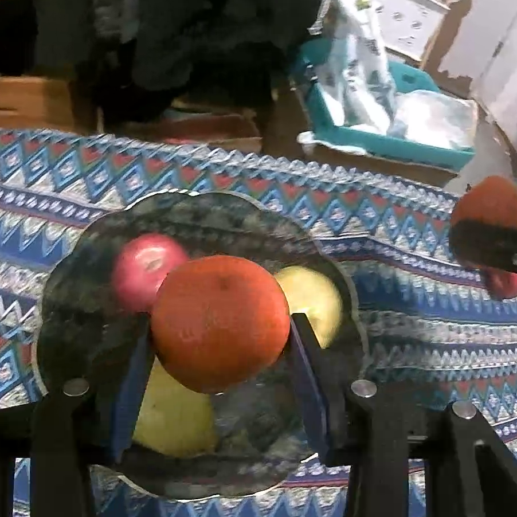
Prompt: If the fingers spread to 20 millimeters, is the larger orange at column 220, row 312 narrow enough for them? Write 1 for yes and 0 for no.
Response: 0

Prompt: Horizontal centring check: should the fruit bowl at column 87, row 338 move left or right, with the camera held still?
Response: right

Prompt: depth check: moving the larger orange at column 220, row 312 to the fruit bowl at column 87, row 338, does it go closer to the camera or farther from it?
Response: farther

